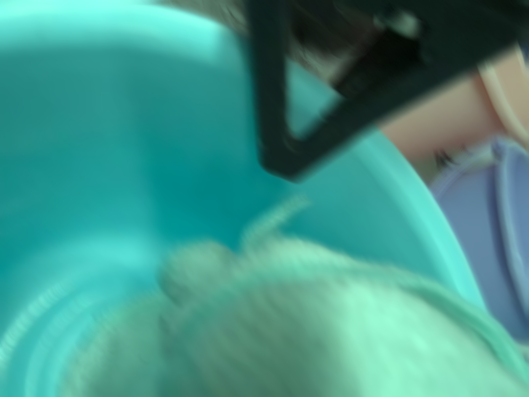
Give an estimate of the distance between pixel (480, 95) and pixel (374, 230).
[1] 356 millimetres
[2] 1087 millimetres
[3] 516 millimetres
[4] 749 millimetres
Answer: [1]
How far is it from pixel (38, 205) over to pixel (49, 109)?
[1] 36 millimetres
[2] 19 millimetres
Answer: [1]
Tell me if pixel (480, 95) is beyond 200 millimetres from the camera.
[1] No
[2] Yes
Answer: [2]
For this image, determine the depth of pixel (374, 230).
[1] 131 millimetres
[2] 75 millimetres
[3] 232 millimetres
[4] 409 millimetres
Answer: [1]
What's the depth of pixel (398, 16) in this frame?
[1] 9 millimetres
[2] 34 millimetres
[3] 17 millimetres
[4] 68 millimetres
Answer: [4]
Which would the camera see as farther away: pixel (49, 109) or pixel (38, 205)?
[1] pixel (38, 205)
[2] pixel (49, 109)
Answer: [1]
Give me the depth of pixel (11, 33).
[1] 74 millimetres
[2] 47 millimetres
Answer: [1]
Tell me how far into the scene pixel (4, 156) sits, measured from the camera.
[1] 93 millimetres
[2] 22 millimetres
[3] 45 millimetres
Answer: [1]
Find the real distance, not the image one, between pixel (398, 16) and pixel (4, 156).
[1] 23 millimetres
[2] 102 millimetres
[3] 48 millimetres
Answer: [2]
